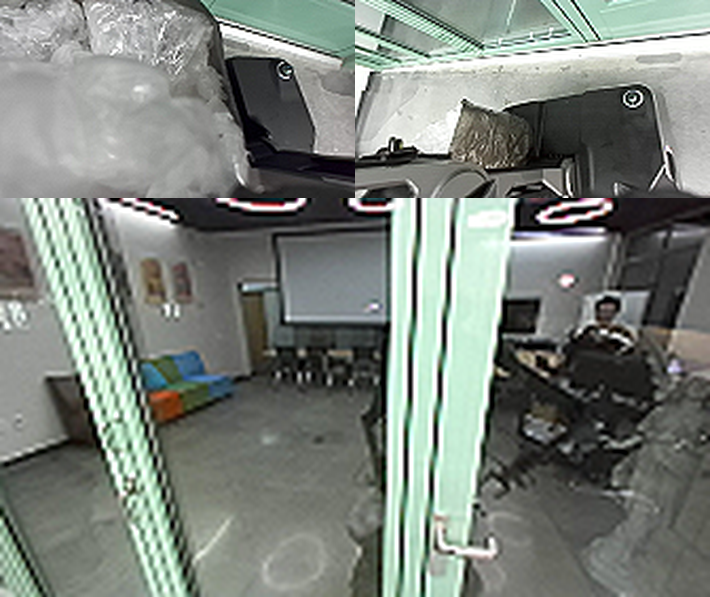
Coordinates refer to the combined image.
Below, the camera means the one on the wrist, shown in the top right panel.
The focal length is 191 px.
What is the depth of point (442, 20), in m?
1.144
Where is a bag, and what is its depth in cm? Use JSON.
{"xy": [489, 138], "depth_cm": 59.4}
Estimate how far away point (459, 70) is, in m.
1.654
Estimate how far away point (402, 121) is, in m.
2.098
